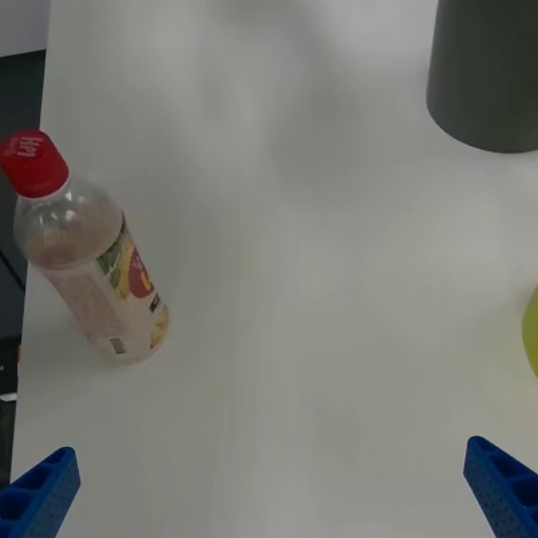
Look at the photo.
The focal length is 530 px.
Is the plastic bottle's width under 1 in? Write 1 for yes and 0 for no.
0
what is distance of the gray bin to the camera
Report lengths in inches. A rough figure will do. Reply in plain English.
The gray bin lies at roughly 17 in from the camera.
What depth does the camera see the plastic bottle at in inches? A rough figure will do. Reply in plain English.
Along the camera's viewing axis, the plastic bottle is 13 in out.
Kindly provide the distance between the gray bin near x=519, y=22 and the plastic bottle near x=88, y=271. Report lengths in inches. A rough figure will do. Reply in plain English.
From the gray bin to the plastic bottle it is 15 in.
